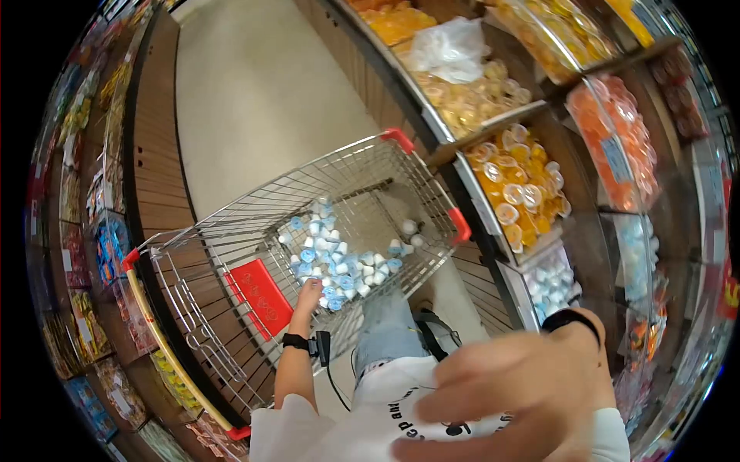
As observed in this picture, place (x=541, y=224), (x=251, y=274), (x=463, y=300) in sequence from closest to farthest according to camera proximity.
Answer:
(x=541, y=224), (x=251, y=274), (x=463, y=300)

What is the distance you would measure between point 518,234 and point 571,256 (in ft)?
1.108

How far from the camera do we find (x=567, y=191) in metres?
0.526

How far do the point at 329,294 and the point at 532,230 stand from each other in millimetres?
665

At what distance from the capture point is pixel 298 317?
439 mm

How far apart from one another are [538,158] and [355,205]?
2.000 feet

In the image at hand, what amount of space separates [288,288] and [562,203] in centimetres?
88.7

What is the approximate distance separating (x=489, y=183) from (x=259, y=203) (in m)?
0.573

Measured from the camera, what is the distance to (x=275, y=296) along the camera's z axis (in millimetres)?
635

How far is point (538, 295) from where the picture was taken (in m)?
0.546

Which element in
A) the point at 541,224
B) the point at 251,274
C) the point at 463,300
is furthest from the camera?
the point at 463,300

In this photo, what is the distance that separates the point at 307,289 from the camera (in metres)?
0.512

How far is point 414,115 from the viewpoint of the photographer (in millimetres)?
656

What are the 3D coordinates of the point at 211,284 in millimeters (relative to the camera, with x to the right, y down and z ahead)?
(-894, 306, 943)

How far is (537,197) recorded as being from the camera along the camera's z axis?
18.78 inches

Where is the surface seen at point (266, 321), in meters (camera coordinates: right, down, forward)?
(-0.324, 0.263, 0.544)

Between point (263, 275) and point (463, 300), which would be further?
point (463, 300)

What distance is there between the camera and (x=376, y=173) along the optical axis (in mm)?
823

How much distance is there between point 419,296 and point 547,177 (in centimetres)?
84.5

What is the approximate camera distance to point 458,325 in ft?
4.143

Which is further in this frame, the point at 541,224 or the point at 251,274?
the point at 251,274

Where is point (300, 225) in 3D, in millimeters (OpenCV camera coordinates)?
(-306, 3, 812)
